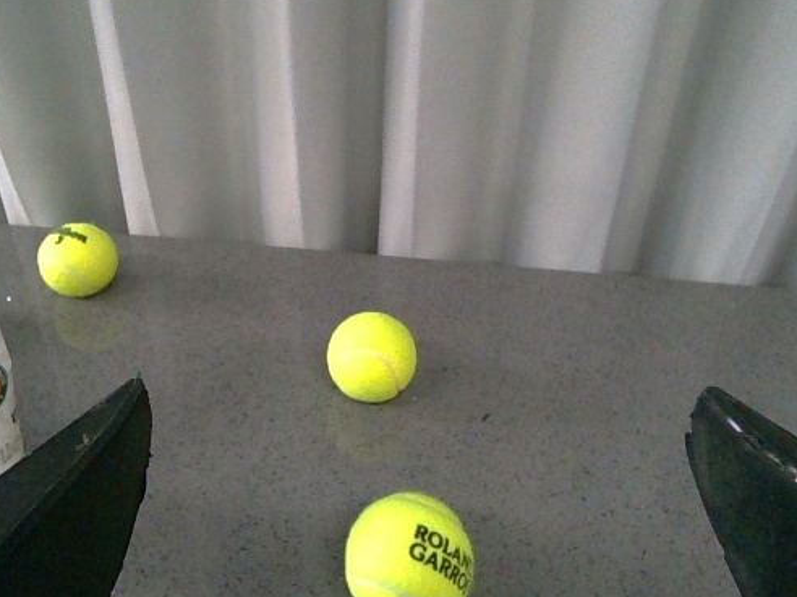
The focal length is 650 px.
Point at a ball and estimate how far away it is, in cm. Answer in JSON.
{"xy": [410, 558], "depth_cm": 30.4}
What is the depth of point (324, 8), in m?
0.572
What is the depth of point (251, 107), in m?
0.649
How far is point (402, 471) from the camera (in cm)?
43.4
